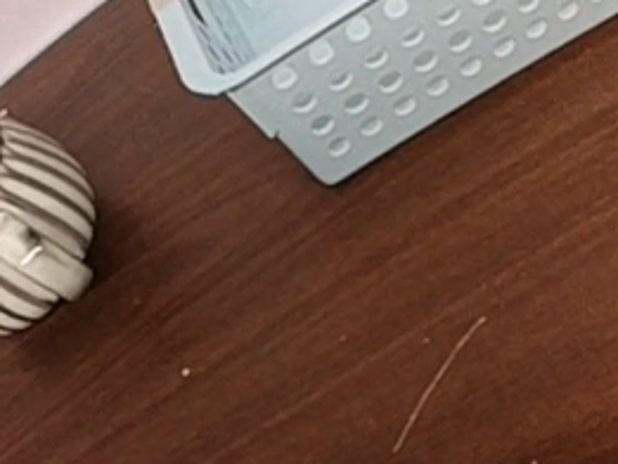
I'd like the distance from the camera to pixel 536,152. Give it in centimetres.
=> Roughly 29.2 centimetres.
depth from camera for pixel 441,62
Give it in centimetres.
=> Roughly 29.0 centimetres.
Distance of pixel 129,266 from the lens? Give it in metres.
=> Roughly 0.363 metres.
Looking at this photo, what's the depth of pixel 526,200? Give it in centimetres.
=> Roughly 28.4 centimetres.
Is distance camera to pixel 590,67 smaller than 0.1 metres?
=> Nope.
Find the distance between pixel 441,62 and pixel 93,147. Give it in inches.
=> Roughly 8.3 inches.
